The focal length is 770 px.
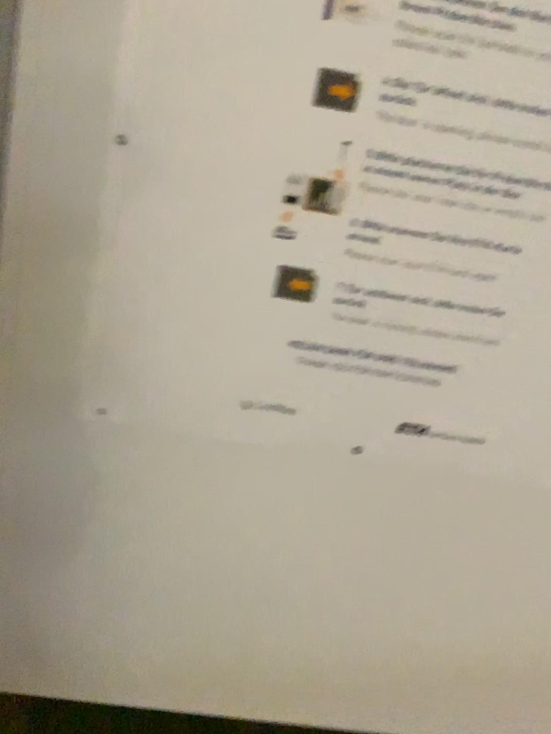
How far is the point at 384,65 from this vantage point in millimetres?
1070

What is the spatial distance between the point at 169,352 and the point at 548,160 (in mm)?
640

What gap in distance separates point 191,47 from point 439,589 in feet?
3.22

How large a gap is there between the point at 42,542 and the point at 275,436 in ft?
1.41

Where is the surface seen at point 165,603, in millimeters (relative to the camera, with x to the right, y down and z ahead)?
(-190, 410, 1344)

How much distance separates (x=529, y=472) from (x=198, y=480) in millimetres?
554

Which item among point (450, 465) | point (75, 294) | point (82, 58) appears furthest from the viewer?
point (450, 465)

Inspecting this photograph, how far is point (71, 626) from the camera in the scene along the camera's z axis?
1345 millimetres

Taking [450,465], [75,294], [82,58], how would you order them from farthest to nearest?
[450,465] → [75,294] → [82,58]

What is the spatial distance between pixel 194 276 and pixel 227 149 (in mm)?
194

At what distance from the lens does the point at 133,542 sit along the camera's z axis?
1.30 meters

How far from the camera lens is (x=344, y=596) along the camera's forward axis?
4.48 feet

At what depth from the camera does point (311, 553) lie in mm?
1331

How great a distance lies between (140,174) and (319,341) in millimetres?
369

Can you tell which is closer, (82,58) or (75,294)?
(82,58)

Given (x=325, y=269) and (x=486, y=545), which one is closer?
(x=325, y=269)

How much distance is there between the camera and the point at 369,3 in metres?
1.04

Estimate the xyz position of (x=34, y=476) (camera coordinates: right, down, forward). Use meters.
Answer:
(-0.39, 0.18, 1.25)

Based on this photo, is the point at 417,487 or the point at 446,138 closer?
the point at 446,138

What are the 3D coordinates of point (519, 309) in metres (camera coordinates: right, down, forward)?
(0.38, -0.09, 1.21)

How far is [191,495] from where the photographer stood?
1.28m

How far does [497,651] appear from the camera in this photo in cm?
143

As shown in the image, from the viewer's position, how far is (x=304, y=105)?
42.7 inches
